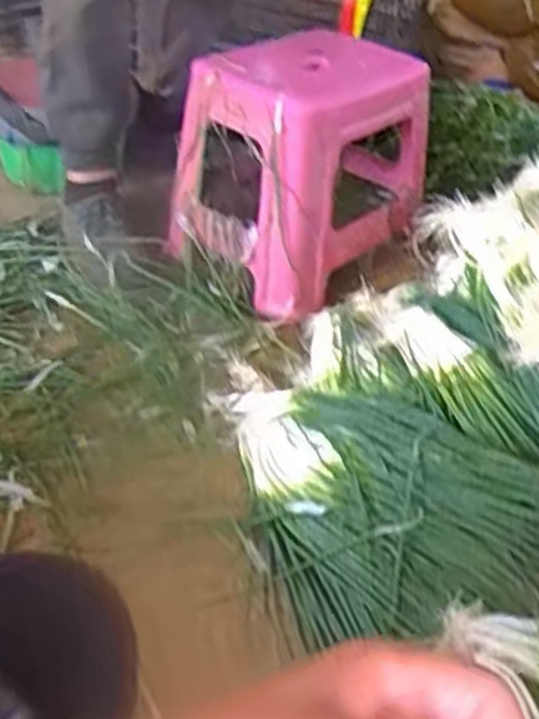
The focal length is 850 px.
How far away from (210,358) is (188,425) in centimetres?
11.4

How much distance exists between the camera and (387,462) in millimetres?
935

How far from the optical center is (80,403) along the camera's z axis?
103.8 cm

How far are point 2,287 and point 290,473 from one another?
1.624ft

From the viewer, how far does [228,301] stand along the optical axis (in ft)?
3.99

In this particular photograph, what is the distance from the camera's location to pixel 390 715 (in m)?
0.27

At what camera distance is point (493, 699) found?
10.53 inches

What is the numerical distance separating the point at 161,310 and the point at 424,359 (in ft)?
1.24

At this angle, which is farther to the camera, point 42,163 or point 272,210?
point 42,163

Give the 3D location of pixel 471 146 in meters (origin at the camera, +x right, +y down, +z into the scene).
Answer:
(0.374, -0.393, 1.515)

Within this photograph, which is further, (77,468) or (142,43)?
(142,43)

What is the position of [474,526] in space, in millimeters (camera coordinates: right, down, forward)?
(219, 177, 911)

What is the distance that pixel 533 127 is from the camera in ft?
4.95

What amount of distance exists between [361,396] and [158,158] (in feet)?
2.35

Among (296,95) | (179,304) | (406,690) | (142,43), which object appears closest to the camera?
(406,690)

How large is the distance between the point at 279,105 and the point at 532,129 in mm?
648

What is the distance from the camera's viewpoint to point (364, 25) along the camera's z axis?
1871 millimetres

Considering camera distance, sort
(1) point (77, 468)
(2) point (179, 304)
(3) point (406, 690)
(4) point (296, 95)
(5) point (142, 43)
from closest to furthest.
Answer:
(3) point (406, 690), (1) point (77, 468), (4) point (296, 95), (2) point (179, 304), (5) point (142, 43)

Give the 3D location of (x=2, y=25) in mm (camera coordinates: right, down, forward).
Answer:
(-595, -742, 1858)

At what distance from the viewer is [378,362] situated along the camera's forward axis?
3.348 ft

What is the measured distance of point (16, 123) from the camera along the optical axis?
51.59 inches

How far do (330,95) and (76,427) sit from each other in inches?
20.84

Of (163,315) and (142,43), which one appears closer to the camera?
(163,315)
